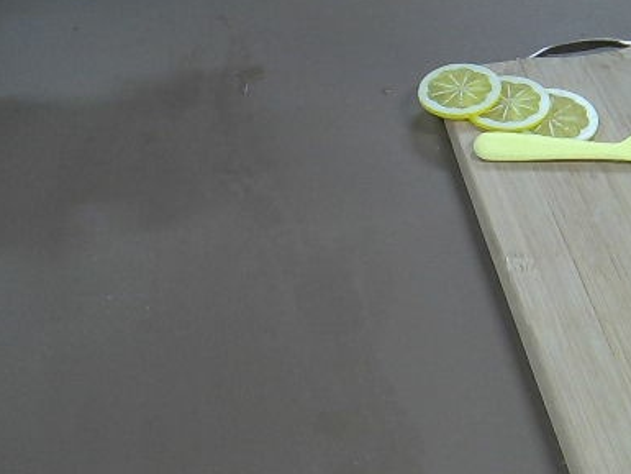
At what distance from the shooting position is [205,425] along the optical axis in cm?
41.9

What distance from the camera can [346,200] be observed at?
1.711 ft

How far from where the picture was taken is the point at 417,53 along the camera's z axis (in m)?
0.620

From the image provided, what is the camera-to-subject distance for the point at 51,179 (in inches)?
21.50

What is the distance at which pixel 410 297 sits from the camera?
18.46 inches

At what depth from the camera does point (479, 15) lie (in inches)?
25.48

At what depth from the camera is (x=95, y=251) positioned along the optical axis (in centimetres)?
50.1

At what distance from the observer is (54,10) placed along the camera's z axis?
67.6cm

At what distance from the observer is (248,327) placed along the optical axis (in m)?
0.459

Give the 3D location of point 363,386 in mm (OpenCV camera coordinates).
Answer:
(27, 86, 431)

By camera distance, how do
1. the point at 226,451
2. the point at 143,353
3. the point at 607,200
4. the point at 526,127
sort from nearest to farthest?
1. the point at 226,451
2. the point at 143,353
3. the point at 607,200
4. the point at 526,127

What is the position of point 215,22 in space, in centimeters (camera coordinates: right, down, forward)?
(-8.5, -18.1, 65.6)

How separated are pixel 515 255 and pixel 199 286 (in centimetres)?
19.8

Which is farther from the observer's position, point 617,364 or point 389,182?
point 389,182

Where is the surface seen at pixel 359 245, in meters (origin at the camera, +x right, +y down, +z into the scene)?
(0.029, 0.006, 0.497)

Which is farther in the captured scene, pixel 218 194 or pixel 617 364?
pixel 218 194

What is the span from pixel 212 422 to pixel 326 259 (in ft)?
0.430

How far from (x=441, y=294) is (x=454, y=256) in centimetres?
3.1

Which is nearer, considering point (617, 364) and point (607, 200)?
point (617, 364)

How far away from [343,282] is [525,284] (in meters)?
0.111

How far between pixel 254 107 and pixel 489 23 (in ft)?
0.691

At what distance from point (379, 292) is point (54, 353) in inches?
7.93

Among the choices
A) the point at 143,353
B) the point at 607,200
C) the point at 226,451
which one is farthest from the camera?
the point at 607,200
